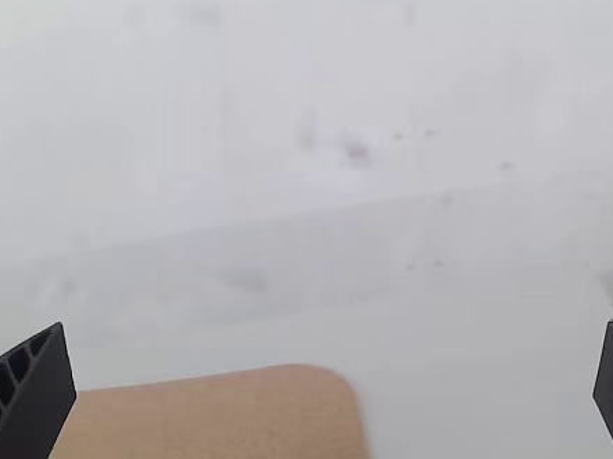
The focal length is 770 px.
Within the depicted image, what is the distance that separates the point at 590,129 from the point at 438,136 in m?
0.168

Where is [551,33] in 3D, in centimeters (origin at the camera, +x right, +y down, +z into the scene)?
(24.2, -19.8, 70.9)

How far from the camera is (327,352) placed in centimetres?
47.3

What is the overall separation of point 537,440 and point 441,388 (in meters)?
0.069

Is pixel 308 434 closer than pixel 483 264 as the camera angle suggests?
Yes

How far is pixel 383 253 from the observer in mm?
818

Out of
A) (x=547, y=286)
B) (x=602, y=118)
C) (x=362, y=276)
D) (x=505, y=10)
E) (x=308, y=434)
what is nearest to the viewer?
(x=308, y=434)

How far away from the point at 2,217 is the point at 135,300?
17.9 centimetres

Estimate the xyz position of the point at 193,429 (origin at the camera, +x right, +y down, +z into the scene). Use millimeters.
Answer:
(-65, 113, 421)

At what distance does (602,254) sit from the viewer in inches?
32.92

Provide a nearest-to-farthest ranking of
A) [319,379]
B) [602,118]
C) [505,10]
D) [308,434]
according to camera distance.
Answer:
[308,434] → [319,379] → [505,10] → [602,118]

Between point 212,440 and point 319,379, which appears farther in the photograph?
point 319,379

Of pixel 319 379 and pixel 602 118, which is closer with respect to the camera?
pixel 319 379

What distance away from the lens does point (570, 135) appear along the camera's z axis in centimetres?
76.1

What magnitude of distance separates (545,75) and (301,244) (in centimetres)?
31.0

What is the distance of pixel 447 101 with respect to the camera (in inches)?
29.11

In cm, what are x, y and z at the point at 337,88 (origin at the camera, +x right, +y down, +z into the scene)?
(2.9, -13.6, 72.8)

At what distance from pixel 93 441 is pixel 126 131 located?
0.389m

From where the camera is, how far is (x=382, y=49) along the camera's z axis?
2.333 ft

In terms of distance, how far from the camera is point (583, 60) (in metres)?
0.723

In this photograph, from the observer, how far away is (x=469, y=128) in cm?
75.4

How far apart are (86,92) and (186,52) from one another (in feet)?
0.354

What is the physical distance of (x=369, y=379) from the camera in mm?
445
